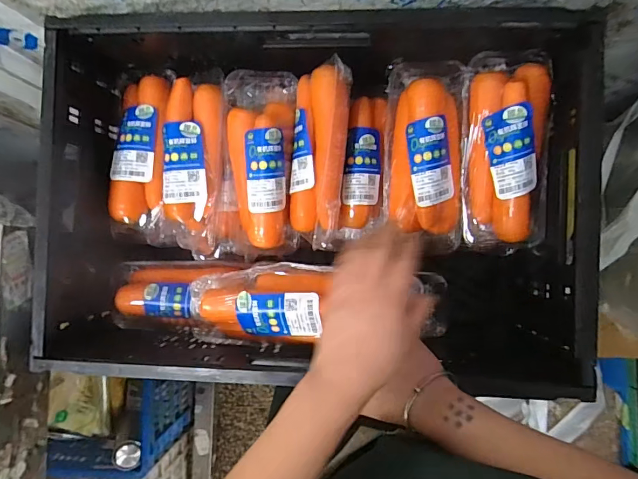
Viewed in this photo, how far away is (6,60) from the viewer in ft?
1.83

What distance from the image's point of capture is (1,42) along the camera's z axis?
0.55 meters

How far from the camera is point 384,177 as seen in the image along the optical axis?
1.819 ft

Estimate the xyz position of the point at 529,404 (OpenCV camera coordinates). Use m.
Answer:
(0.589, 0.460, 1.199)

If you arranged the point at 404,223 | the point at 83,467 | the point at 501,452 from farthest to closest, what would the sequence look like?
the point at 83,467 > the point at 404,223 > the point at 501,452

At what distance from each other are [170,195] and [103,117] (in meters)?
0.15

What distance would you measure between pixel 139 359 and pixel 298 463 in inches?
11.30

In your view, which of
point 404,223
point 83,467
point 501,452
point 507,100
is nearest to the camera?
point 501,452

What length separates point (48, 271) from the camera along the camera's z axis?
19.09 inches

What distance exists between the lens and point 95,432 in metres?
1.03

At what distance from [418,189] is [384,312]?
0.663 feet

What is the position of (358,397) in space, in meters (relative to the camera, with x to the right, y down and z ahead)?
(0.031, 0.123, 0.334)

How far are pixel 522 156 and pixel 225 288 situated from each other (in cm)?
38.0

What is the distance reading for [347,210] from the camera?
1.845ft

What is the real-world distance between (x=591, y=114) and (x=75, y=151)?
1.897ft

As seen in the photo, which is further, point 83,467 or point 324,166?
point 83,467

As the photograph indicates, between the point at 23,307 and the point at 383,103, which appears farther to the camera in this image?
the point at 383,103

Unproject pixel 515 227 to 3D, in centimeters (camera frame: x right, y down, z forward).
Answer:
(23.0, -1.4, 50.0)

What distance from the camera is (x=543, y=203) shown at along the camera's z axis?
1.673 ft

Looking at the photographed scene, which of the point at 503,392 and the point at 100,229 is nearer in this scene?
the point at 503,392

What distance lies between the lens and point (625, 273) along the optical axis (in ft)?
2.47

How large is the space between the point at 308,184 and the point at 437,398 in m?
0.28

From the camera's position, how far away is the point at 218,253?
0.61 meters
